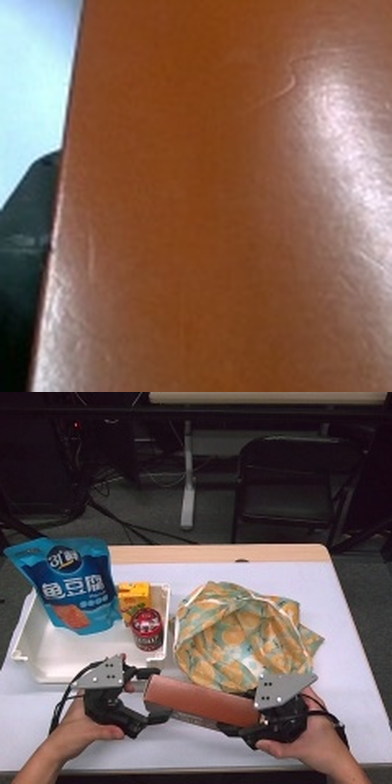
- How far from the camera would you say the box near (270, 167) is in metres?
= 0.077
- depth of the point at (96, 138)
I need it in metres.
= 0.079
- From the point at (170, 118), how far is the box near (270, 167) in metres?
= 0.015
